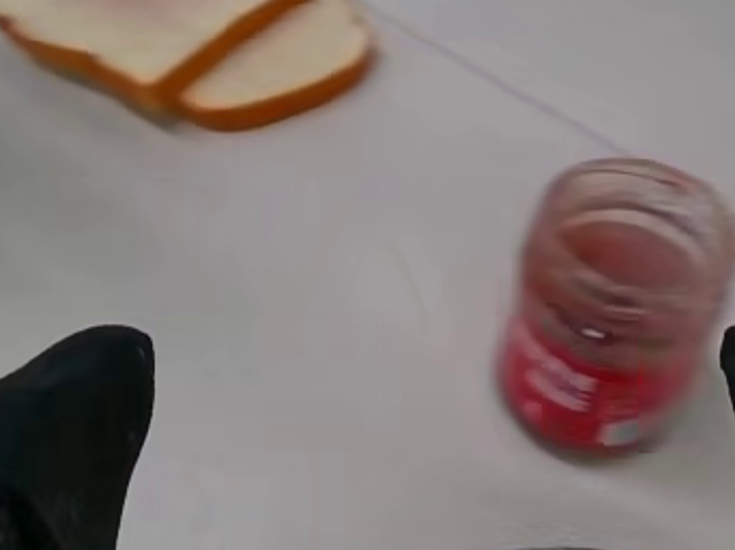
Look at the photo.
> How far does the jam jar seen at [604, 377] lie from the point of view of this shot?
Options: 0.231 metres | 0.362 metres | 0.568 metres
0.231 metres
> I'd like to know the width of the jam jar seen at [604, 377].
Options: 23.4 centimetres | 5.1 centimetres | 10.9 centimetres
5.1 centimetres
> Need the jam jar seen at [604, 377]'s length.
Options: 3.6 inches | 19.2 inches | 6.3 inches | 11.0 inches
3.6 inches
